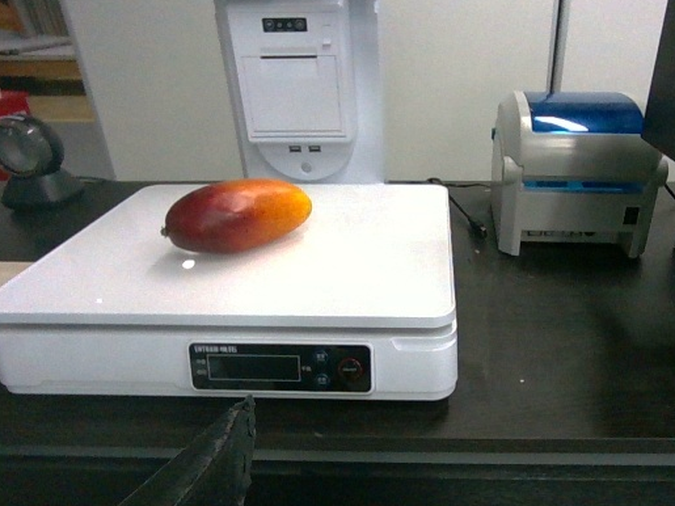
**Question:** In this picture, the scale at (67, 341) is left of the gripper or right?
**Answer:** Left.

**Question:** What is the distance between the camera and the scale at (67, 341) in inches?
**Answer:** ~15.1 inches.

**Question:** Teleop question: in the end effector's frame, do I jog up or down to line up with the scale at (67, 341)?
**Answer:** Down.

